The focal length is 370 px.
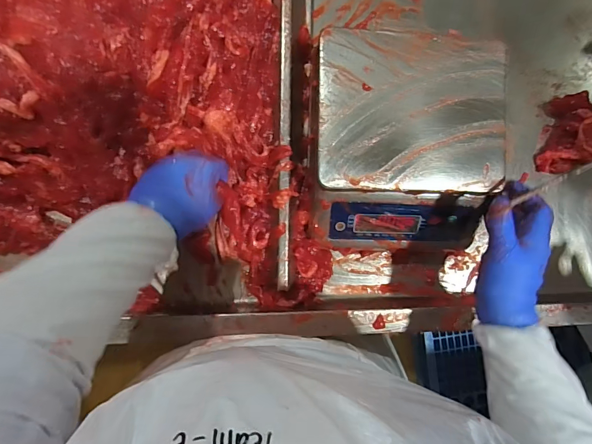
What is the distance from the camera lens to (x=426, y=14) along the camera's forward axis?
1.779 feet

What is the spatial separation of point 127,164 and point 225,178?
133mm

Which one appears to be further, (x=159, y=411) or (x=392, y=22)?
(x=392, y=22)

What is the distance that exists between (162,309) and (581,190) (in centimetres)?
64.7

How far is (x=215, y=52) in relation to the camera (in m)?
0.506

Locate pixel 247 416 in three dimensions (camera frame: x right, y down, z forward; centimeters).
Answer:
(-2.6, 10.6, 20.4)

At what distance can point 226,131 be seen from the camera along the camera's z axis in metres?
0.496

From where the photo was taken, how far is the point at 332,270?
0.533m

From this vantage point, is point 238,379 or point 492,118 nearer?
point 238,379

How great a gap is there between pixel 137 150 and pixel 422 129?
373 mm

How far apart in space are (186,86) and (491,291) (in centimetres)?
44.8

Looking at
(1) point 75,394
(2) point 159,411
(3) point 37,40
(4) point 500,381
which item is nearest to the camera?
(2) point 159,411

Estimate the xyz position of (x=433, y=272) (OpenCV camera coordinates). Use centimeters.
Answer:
(20.7, 7.5, 53.5)

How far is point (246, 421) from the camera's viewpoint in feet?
0.660

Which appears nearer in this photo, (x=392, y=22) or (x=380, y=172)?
(x=380, y=172)

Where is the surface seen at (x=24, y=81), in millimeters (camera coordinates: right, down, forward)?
(-328, -171, 486)

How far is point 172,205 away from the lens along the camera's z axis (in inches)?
16.41

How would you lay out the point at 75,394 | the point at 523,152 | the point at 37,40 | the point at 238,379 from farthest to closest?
the point at 523,152 → the point at 37,40 → the point at 75,394 → the point at 238,379

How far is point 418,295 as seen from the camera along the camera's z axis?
532 mm

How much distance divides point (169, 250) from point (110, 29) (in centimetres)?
29.6

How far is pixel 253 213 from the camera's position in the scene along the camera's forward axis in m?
0.519

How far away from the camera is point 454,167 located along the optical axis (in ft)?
1.378

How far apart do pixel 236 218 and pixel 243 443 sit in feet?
1.155
